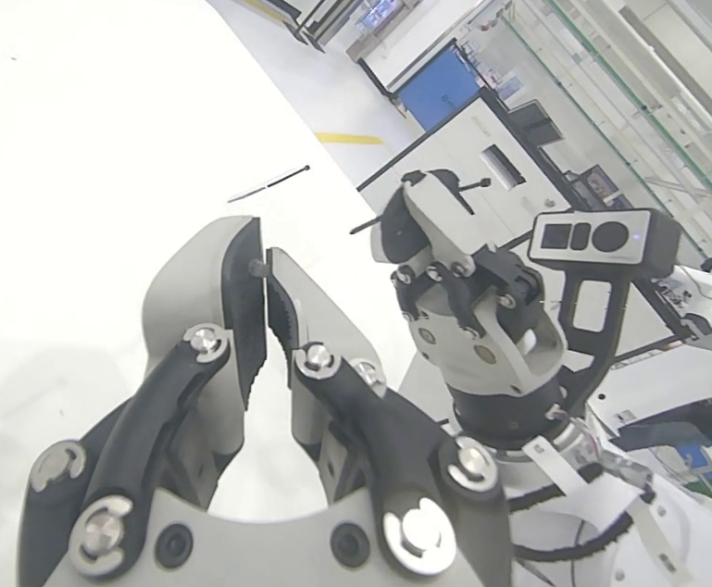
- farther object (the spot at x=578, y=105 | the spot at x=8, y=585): spot at x=578, y=105
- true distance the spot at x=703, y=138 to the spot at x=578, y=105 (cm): 98.4
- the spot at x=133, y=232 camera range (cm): 23.5
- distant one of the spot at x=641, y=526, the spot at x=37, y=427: spot at x=641, y=526
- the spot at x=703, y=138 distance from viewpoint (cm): 406.6
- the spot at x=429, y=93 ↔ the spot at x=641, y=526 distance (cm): 415.4
